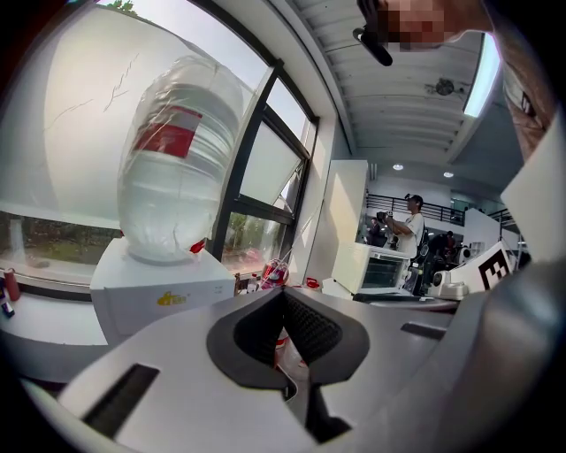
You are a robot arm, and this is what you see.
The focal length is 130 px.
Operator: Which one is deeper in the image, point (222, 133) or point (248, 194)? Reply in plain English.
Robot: Point (248, 194), it's more distant.
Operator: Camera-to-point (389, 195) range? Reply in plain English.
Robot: It's about 478 cm away.
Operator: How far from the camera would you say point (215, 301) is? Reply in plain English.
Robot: Point (215, 301) sits about 25 cm away.
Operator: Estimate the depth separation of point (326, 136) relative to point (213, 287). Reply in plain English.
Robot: It's 121 cm farther away.
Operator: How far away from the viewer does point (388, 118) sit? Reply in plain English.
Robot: Somewhere near 136 cm.
